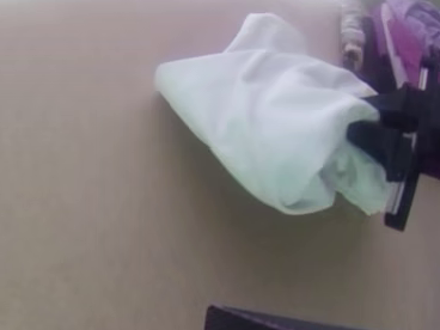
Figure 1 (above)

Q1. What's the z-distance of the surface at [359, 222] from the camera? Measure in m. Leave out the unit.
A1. 0.510

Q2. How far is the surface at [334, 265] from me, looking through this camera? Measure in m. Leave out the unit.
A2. 0.455

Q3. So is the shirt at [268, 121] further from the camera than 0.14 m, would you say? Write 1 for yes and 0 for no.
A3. 1

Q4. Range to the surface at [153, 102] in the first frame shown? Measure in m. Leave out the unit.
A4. 0.415

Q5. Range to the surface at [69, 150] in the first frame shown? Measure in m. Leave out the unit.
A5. 0.344

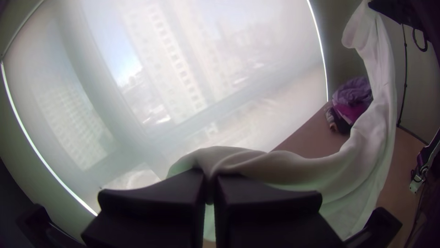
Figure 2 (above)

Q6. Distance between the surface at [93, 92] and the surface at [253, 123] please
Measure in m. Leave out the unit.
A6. 0.803

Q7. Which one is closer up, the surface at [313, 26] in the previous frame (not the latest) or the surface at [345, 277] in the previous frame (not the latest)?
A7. surface at [345, 277] in the previous frame (not the latest)

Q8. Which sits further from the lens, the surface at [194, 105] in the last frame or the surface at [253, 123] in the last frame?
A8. surface at [253, 123] in the last frame

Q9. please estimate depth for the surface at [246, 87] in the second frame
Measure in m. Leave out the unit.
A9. 0.759

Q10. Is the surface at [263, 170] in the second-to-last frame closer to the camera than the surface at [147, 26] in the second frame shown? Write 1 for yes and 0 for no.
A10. 1

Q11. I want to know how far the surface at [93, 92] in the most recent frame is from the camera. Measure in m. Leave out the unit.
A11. 0.521

